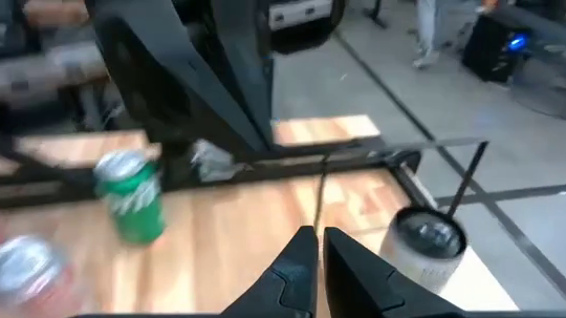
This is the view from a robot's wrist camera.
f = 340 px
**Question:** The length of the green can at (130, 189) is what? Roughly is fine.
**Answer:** 5 inches

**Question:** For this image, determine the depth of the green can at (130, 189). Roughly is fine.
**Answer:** 16 inches

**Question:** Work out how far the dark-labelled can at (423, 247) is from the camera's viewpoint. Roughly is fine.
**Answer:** 9 inches

